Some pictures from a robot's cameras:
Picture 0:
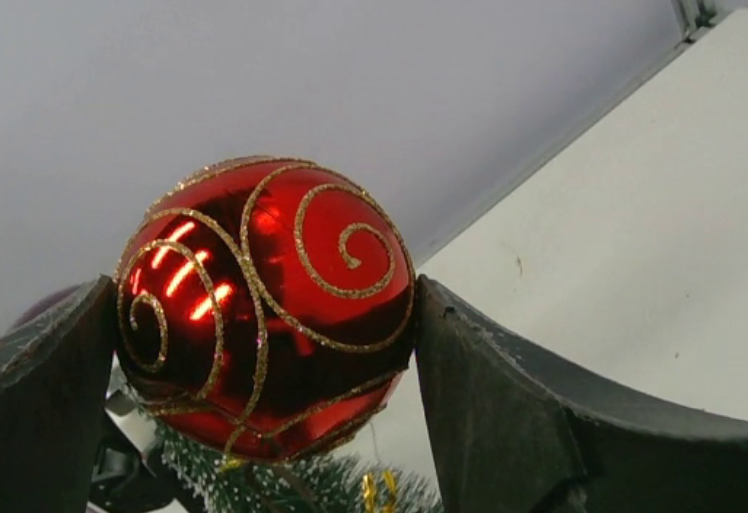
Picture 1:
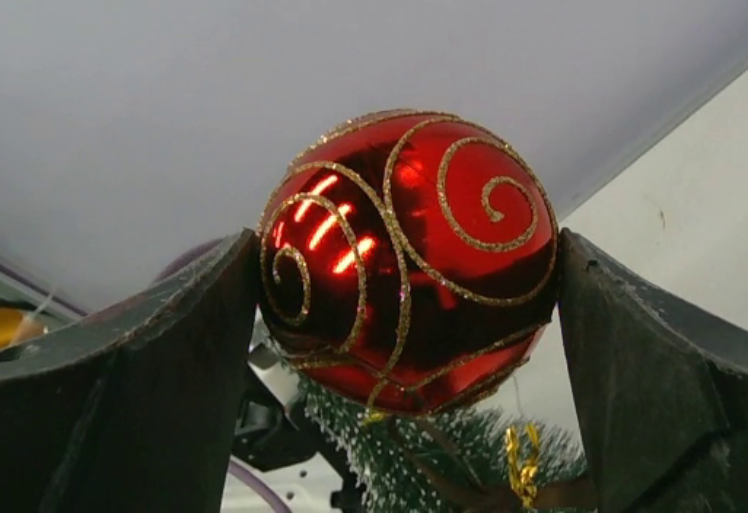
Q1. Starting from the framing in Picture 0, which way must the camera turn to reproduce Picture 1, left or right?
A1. Left.

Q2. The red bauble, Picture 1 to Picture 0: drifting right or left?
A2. Left.

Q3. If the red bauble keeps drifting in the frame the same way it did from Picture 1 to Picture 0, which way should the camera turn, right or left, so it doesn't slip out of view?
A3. Left.

